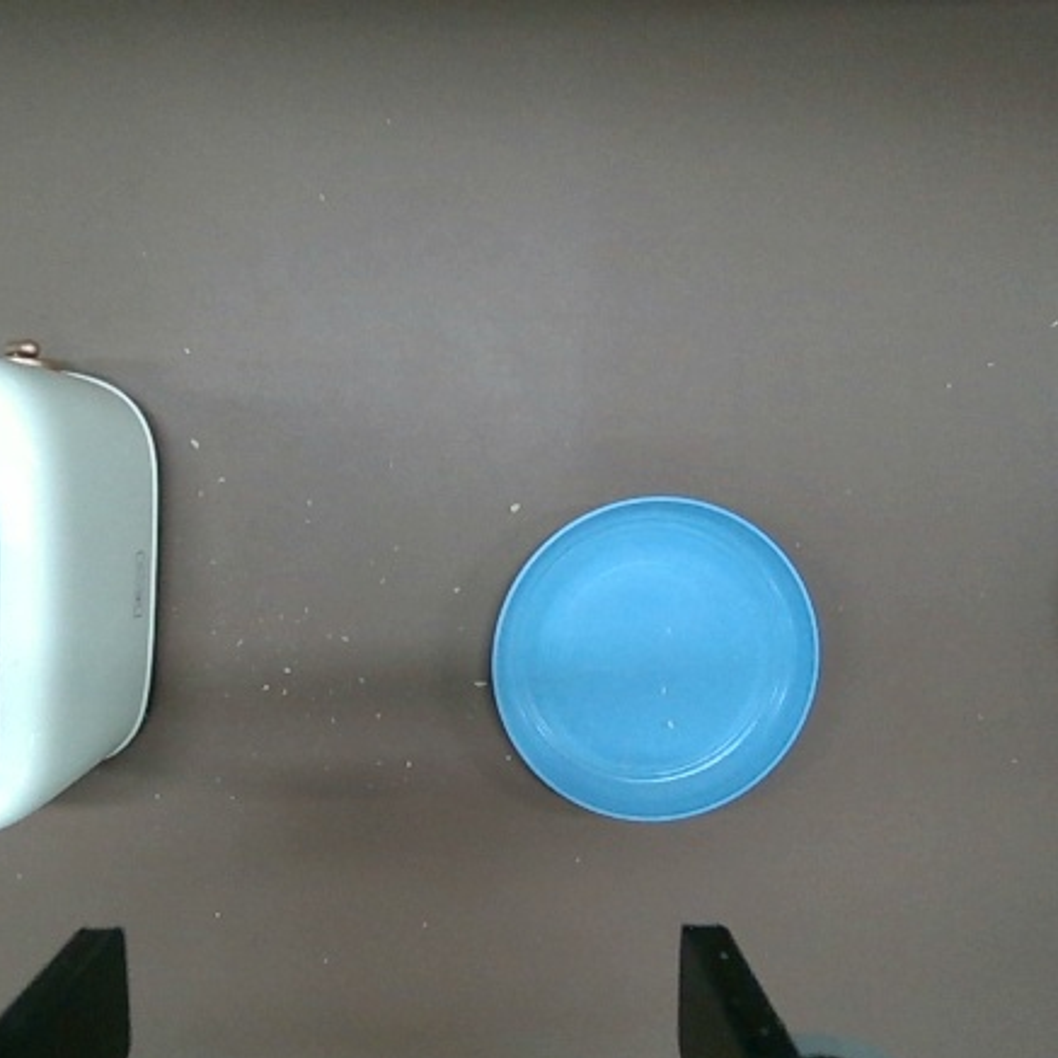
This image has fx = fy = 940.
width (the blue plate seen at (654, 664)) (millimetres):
198
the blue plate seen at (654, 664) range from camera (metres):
0.582
